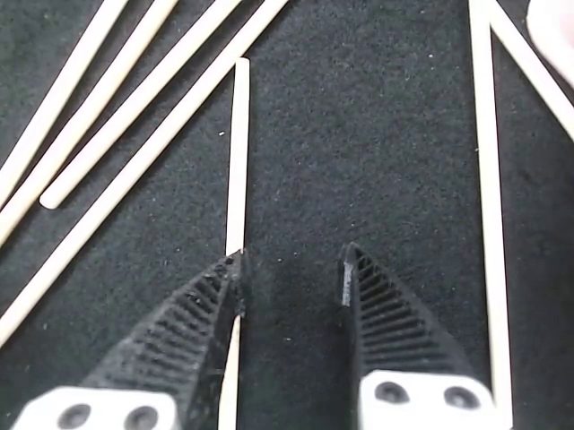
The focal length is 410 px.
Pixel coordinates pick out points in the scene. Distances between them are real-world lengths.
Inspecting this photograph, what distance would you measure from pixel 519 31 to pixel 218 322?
14.3cm

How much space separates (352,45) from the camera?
14.4 cm

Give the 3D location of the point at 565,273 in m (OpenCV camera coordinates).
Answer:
(0.097, 0.022, 0.140)

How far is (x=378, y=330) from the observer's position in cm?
9.3

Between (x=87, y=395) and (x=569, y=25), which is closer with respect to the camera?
(x=87, y=395)

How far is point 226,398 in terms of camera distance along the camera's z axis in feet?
0.444

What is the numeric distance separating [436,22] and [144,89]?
105mm

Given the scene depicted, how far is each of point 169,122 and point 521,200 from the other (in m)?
0.124

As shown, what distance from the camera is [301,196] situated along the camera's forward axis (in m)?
0.141

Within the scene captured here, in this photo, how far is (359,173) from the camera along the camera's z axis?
0.142m

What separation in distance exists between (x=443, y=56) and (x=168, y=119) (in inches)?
3.89

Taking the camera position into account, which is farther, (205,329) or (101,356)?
(101,356)

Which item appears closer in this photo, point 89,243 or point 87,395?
point 87,395

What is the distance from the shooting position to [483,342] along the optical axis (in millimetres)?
139

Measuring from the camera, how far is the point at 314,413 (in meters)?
0.137

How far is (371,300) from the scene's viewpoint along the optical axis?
104 mm

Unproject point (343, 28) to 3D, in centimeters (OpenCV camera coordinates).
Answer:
(2.1, -6.4, 14.4)

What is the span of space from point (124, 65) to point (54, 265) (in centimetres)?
7.2

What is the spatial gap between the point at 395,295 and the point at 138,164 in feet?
0.305

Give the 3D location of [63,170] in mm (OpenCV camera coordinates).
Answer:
(-75, -13, 141)

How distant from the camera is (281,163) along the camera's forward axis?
0.464 feet
